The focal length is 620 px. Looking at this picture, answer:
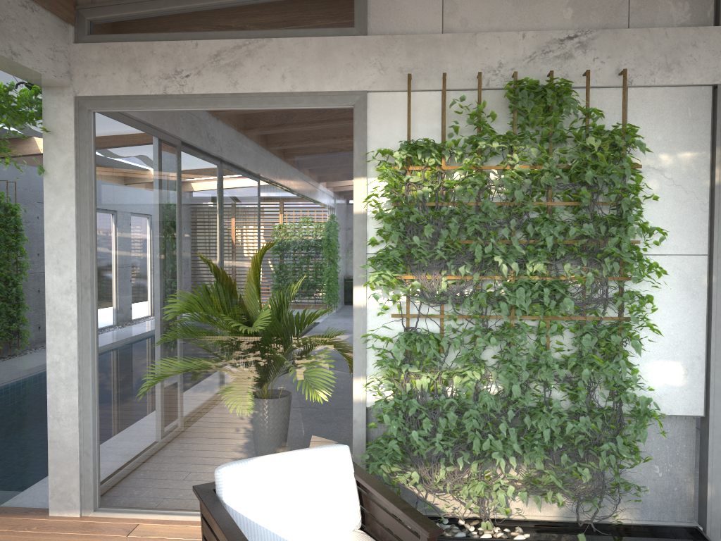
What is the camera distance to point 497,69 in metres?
3.63

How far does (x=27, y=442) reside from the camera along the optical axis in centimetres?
575

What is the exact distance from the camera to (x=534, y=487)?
142 inches

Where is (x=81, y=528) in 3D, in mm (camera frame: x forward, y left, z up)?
(3810, 1704, -1575)

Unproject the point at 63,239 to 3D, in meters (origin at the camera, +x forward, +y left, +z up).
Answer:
(3.91, 1.86, 0.19)

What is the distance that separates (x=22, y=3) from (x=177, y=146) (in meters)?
1.09

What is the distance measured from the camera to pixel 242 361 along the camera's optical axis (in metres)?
3.90

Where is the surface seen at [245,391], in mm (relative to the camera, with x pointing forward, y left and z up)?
(3902, 719, -755)

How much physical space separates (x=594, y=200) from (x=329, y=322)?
1696 millimetres

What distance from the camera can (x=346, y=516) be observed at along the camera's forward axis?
2.91m

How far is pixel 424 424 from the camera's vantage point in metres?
3.48

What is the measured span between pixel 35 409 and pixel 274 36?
17.4 feet

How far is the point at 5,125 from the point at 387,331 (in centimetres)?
259

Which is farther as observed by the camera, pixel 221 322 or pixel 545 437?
pixel 221 322

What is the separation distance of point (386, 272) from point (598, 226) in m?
1.21

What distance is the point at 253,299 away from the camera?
3.87 m

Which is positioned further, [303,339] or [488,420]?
[303,339]

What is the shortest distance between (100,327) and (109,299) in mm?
187

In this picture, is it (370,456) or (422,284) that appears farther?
(370,456)

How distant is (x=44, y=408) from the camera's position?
6.94 metres

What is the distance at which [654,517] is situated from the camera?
3757 millimetres
